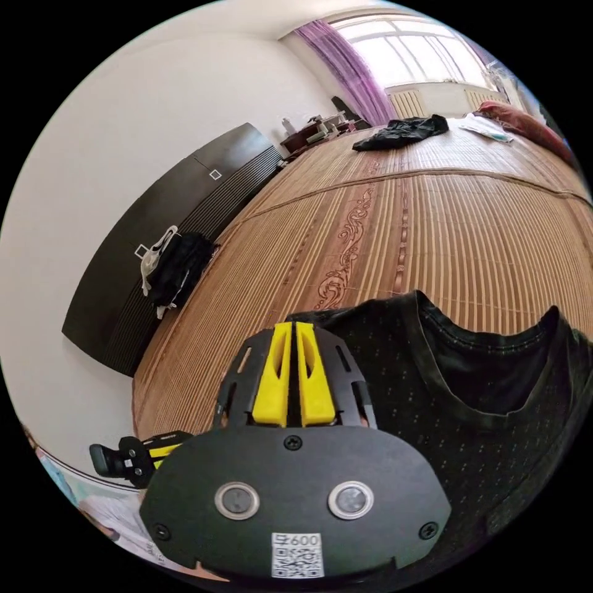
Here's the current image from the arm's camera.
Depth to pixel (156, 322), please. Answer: around 95cm
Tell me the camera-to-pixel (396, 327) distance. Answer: around 19cm
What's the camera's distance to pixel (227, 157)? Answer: around 111cm
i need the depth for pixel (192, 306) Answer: around 63cm
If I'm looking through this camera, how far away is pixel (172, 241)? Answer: around 62cm
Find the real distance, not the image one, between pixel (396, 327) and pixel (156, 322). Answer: around 133cm
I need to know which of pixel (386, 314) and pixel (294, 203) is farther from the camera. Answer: pixel (294, 203)
